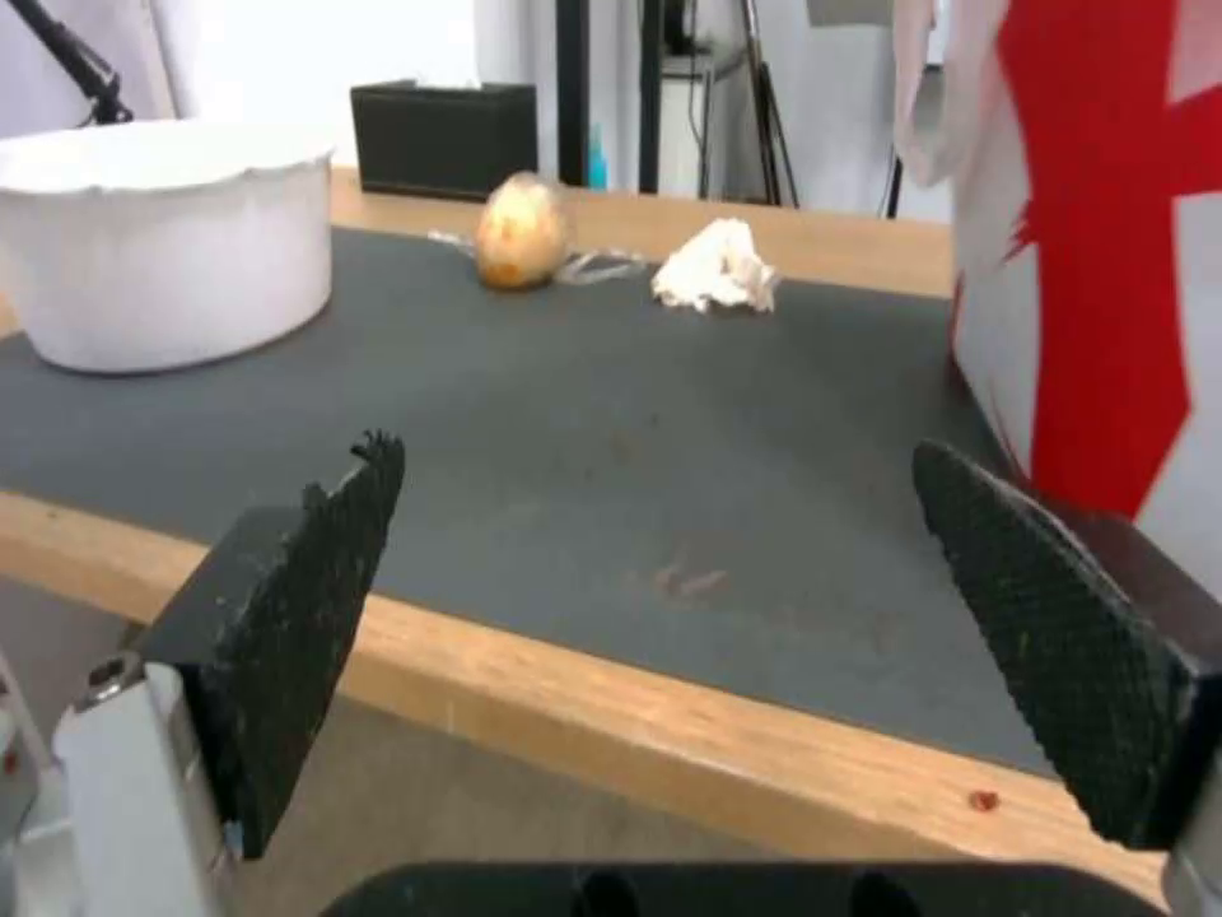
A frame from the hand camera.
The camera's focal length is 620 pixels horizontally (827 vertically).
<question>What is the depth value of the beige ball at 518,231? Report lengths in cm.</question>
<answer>Close to 50.7 cm.</answer>
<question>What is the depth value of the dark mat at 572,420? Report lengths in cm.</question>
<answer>Close to 36.4 cm.</answer>
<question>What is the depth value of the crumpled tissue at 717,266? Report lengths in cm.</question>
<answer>Close to 52.1 cm.</answer>
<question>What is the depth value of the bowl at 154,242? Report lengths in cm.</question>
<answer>Close to 36.2 cm.</answer>
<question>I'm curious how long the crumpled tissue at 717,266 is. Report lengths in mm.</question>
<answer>I make the crumpled tissue at 717,266 about 87 mm.</answer>
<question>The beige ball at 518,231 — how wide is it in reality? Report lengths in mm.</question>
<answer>I'd say 78 mm.</answer>
